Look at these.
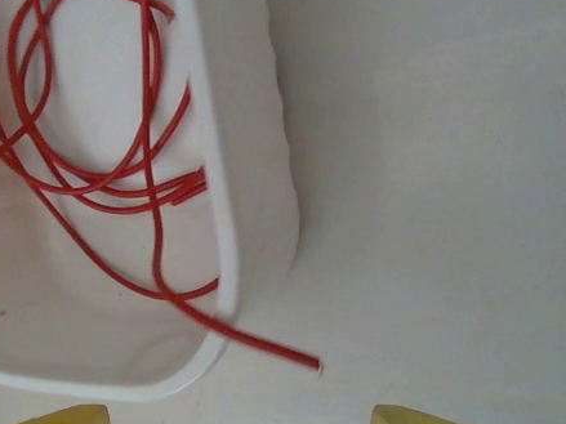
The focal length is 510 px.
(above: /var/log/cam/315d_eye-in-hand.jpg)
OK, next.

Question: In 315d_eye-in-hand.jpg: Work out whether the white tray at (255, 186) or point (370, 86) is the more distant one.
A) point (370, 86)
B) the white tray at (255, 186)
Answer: A

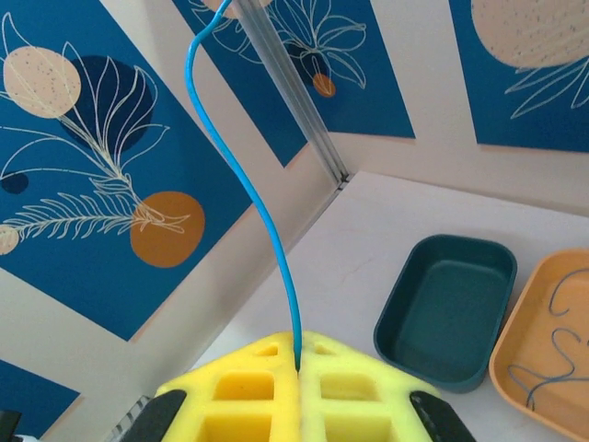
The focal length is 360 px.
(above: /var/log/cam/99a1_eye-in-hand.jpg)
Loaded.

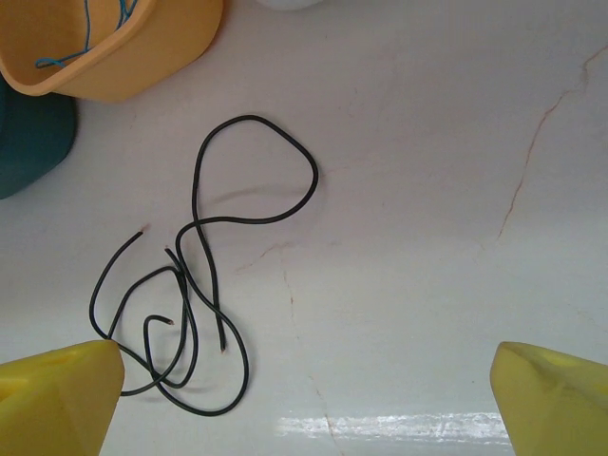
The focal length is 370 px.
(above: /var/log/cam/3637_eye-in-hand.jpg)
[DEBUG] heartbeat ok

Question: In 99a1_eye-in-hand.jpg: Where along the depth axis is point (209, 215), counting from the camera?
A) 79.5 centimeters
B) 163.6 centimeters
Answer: A

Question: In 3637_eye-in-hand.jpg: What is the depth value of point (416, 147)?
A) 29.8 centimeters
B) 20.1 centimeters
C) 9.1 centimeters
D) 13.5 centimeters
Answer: B

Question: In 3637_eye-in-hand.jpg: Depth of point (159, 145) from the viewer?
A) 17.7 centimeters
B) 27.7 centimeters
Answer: B

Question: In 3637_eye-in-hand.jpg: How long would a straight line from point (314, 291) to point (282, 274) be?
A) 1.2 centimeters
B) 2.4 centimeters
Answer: B

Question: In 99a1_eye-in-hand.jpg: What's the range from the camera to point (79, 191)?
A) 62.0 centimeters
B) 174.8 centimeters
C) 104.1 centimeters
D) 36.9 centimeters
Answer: A

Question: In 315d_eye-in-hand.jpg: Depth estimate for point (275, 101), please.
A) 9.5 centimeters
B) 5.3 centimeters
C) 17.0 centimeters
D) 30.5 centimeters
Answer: C

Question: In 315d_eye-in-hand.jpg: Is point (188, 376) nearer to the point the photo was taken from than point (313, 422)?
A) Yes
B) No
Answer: A

